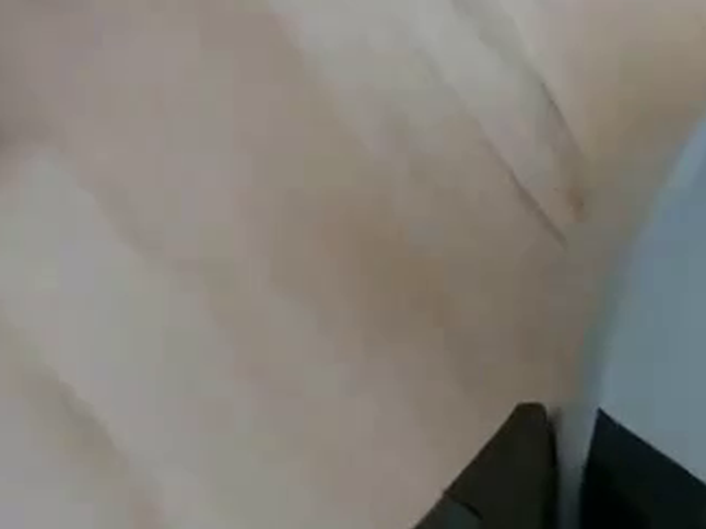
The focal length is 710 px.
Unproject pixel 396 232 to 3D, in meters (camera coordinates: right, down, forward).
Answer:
(0.011, -0.007, 0.170)

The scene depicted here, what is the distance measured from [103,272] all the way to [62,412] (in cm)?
3.6

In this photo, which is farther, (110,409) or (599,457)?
(110,409)

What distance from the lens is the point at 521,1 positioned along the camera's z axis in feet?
0.528

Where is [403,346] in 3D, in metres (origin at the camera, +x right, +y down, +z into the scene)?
(0.013, 0.020, 0.174)

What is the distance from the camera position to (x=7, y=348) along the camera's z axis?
18.1cm

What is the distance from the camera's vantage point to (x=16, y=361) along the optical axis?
7.14 inches

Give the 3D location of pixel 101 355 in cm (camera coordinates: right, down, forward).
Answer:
(-5.8, 2.2, 18.0)

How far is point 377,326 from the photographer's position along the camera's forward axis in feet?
0.571

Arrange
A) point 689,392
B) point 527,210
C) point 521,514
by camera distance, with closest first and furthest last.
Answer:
point 521,514 < point 689,392 < point 527,210

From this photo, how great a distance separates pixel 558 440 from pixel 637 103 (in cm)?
10.5

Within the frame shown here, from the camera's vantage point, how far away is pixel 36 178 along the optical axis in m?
0.175

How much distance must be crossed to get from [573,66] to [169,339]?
0.115 m

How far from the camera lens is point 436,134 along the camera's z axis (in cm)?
16.6

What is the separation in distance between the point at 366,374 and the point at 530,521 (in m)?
0.112

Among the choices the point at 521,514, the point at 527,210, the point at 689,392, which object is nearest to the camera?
the point at 521,514

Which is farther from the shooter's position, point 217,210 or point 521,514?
point 217,210

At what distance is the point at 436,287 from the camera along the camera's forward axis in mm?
172

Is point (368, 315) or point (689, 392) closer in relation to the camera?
point (689, 392)

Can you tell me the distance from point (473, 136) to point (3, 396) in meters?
0.127

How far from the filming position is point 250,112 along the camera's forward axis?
6.65 inches

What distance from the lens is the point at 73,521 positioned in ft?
0.612

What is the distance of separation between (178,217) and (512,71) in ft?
0.276
